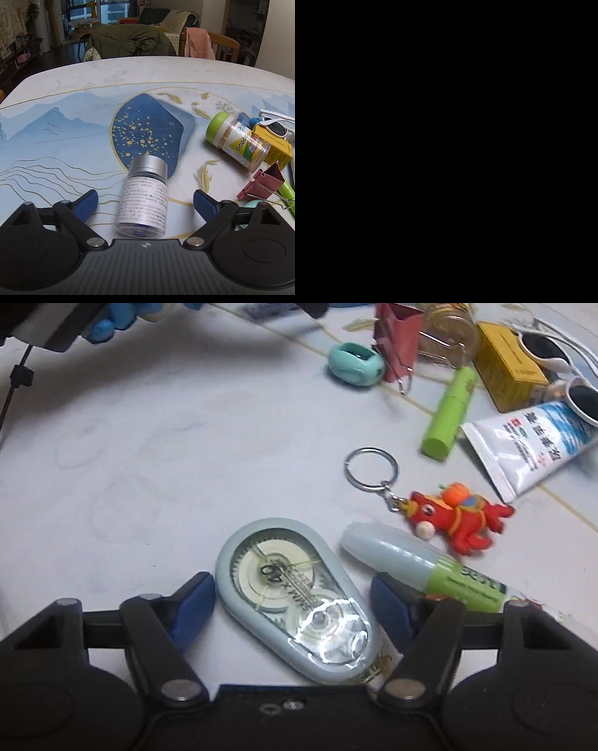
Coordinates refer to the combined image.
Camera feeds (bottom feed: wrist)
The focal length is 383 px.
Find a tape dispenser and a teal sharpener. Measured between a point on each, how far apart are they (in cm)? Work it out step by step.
Tape dispenser: pixel (298, 598), depth ≈ 15.6 cm
Teal sharpener: pixel (356, 364), depth ≈ 23.8 cm
Offset in the image plane ≈ 13.4 cm
Depth offset = 23.8 - 15.6 = 8.2 cm
Straight-line distance = √(offset in the image plane² + depth offset²) = √(13.4² + 8.2²) = 15.7 cm
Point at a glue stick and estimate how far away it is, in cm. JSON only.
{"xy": [430, 567], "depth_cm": 15.6}
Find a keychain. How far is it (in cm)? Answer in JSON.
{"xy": [451, 516], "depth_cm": 17.9}
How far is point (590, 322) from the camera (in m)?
0.337
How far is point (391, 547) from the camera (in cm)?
16.4
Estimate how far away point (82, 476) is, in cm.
21.5
